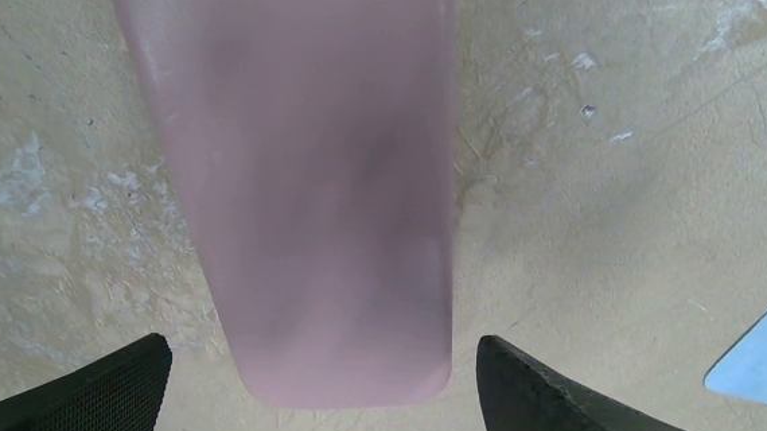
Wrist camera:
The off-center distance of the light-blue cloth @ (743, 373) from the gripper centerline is 6 inches to the right.
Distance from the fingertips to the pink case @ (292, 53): 3 inches.
